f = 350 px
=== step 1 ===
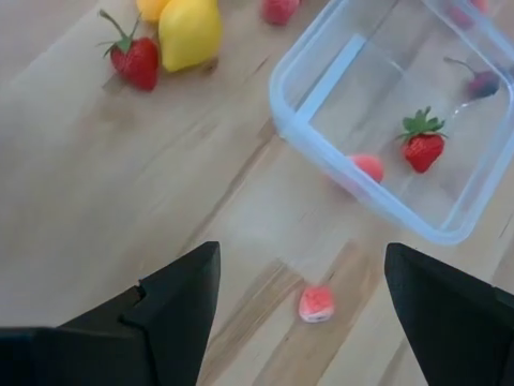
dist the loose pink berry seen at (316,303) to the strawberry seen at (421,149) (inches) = 5.9
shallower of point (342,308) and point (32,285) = point (32,285)
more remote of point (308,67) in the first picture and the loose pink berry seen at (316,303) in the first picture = point (308,67) in the first picture
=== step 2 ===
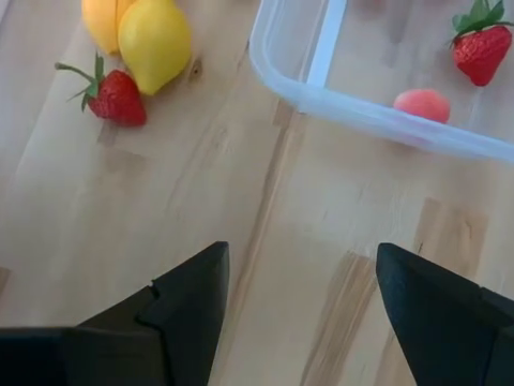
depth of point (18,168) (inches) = 9.3
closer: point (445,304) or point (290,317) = point (445,304)
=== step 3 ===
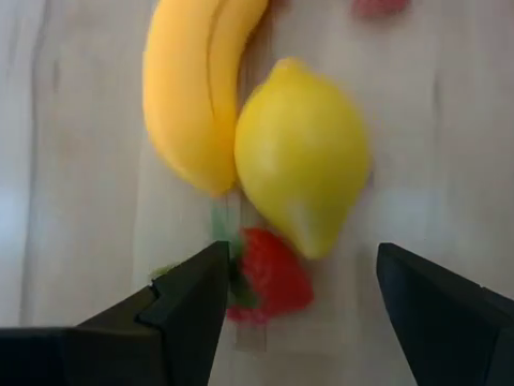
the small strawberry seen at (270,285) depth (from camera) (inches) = 4.4
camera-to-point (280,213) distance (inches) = 4.3
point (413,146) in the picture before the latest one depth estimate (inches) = 8.9
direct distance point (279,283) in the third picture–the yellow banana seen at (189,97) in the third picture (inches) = 2.7
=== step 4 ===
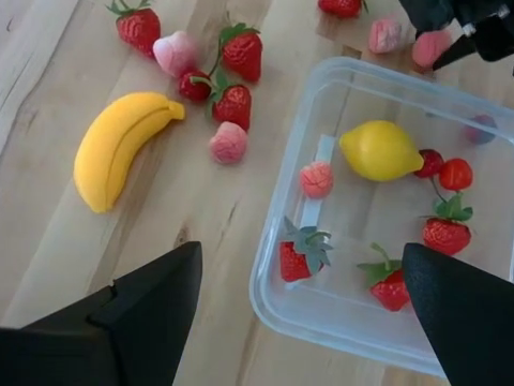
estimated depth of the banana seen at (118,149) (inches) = 9.3
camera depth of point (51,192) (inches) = 10.1
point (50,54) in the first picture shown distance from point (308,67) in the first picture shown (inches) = 7.6
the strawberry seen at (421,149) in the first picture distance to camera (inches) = 10.8
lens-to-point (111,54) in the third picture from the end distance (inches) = 9.2
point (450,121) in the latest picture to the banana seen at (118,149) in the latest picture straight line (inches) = 10.4
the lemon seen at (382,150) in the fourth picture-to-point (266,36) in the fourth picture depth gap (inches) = 2.2
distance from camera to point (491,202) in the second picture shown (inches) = 8.6
